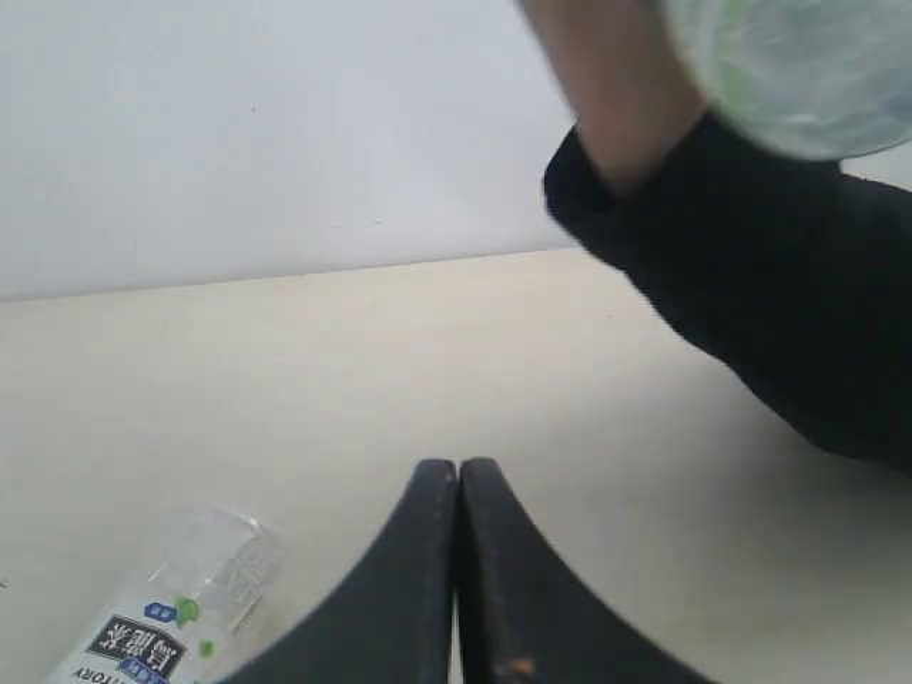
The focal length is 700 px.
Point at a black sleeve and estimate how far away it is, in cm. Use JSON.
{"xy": [821, 312], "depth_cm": 25.2}
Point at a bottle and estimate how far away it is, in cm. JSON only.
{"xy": [173, 623], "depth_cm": 27.4}
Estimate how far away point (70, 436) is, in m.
0.49
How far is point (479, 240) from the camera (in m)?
0.68
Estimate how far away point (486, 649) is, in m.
0.07
